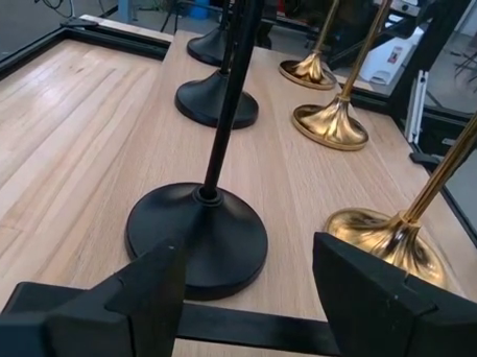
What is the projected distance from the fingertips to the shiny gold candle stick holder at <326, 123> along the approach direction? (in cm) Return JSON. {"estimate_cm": 18.2}
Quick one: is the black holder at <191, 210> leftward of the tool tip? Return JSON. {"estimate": true}
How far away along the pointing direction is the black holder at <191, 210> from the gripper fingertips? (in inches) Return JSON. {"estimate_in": 2.1}
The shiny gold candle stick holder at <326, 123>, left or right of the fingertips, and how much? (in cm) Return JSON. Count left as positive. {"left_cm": -7.5}
